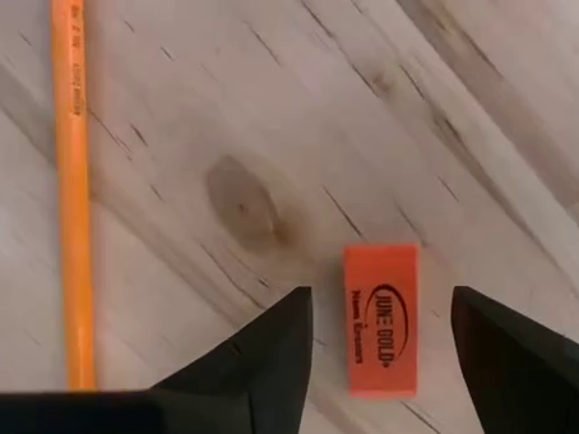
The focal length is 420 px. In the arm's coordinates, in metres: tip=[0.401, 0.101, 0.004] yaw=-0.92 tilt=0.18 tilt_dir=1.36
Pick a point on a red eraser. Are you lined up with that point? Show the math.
Red eraser: at (383, 318)
Where the gripper would land: (389, 302)
Offset right in the image ≈ -0.001 m
Offset up in the image ≈ -0.003 m
Image right, in the arm's axes = (cos(yaw), sin(yaw)) = (cos(-0.92), sin(-0.92)) = (0.606, -0.796)
Image up, in the arm's axes = (-sin(yaw), cos(yaw)) = (0.796, 0.606)
Move = offset right · image right + offset up · image up = -0.001 · (0.606, -0.796) + (-0.003) · (0.796, 0.606) = (-0.003, -0.001) m
Goal = tip + move = (0.401, 0.101) + (-0.003, -0.001) = (0.398, 0.100) m
Distance to move = √((-0.003)² + (-0.001)²) = 0.003 m
Lined up (within 0.02 m)? 0.003 < 0.02, so yes
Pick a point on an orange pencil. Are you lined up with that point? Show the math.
Orange pencil: at (75, 192)
Where the gripper would land: (389, 302)
Offset right in the image ≈ -0.085 m
Offset up in the image ≈ 0.028 m
Image right, in the arm's axes = (cos(yaw), sin(yaw)) = (cos(-0.92), sin(-0.92)) = (0.606, -0.796)
Image up, in the arm's axes = (-sin(yaw), cos(yaw)) = (0.796, 0.606)
Move = offset right · image right + offset up · image up = -0.085 · (0.606, -0.796) + 0.028 · (0.796, 0.606) = (-0.029, 0.085) m
Goal = tip + move = (0.401, 0.101) + (-0.029, 0.085) = (0.372, 0.186) m
Distance to move = √((-0.029)² + 0.085²) = 0.090 m
Lined up (within 0.02 m)? 0.090 ≥ 0.02, so no
